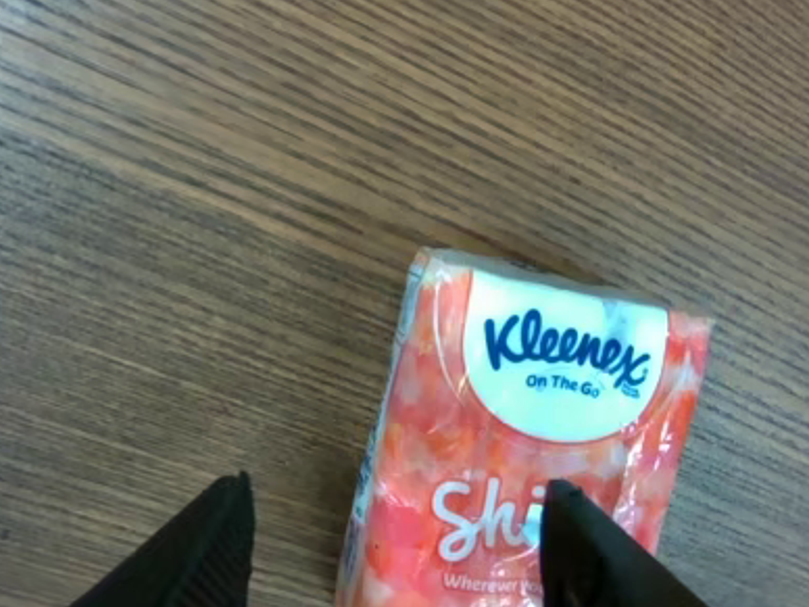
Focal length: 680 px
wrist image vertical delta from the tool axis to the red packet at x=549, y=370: up 0.4 inches
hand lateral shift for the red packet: right 1.0 inches
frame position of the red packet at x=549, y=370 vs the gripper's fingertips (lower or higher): higher
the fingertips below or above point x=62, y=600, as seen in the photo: above
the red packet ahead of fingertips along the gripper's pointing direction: 0.8 inches
